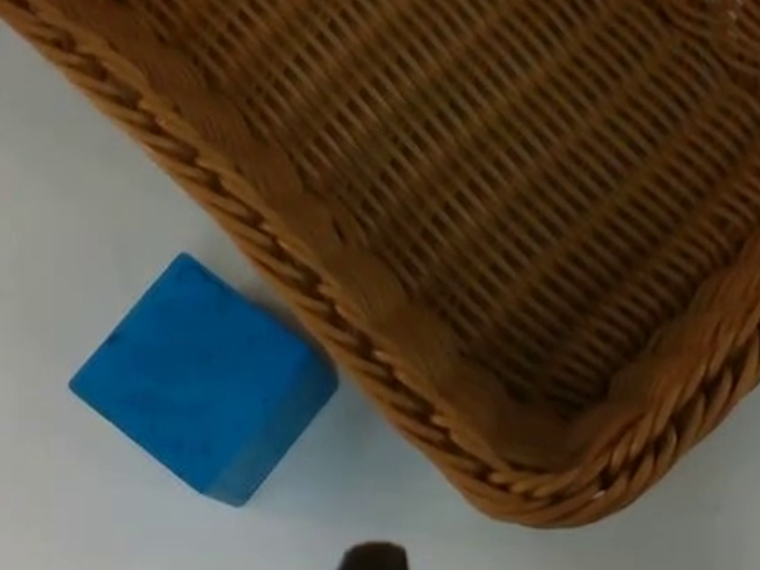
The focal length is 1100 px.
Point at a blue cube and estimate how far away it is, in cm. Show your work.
Position in the image: (204, 378)
Opposite edges: (127, 314), (291, 446)
Size in the image = √((291 - 127)² + (446 - 314)²) = 211 px
Real size ≈ 6.3 cm
Distance = focal length × real size / size in the image = 1100 × 6.3 / 211 = 32.8 cm
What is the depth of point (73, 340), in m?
0.358
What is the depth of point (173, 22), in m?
0.368
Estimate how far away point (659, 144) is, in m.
0.354
